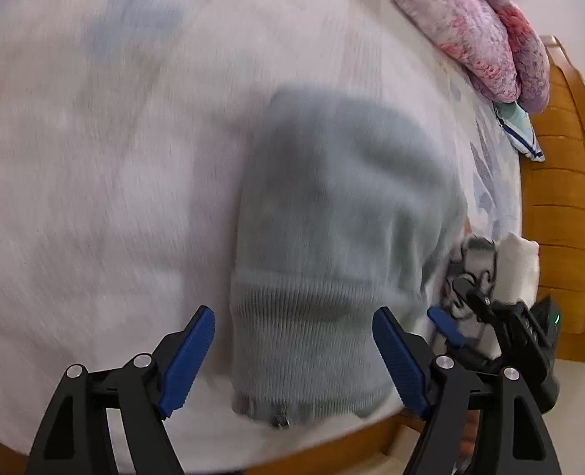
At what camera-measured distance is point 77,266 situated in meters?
0.119

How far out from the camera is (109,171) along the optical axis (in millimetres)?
128

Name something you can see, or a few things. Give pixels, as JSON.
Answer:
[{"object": "folded grey-blue knitted sweater", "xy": [335, 233]}, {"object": "small teal striped cloth", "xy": [517, 129]}, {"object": "white folded cloth", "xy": [519, 267]}]

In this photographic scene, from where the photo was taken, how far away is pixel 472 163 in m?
0.436

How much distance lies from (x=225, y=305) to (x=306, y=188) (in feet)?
0.326

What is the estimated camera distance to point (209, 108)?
16.1 centimetres

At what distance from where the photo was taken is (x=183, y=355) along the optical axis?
0.255ft

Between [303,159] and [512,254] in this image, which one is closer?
[303,159]

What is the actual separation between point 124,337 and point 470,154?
2.058 feet

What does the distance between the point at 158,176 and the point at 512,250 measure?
1.457 feet

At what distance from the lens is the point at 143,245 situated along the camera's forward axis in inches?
5.66

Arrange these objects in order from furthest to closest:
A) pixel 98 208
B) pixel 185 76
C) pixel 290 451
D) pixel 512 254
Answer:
pixel 512 254, pixel 290 451, pixel 185 76, pixel 98 208

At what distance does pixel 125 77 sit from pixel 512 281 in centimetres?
50.0

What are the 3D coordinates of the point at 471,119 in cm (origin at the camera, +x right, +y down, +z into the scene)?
(42.7, -28.6, 45.7)

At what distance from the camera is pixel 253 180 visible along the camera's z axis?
160 mm

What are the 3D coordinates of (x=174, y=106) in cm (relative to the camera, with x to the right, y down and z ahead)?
(-8.1, -9.1, 14.7)

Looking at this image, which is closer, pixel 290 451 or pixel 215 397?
pixel 215 397

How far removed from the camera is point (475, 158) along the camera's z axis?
0.454 m
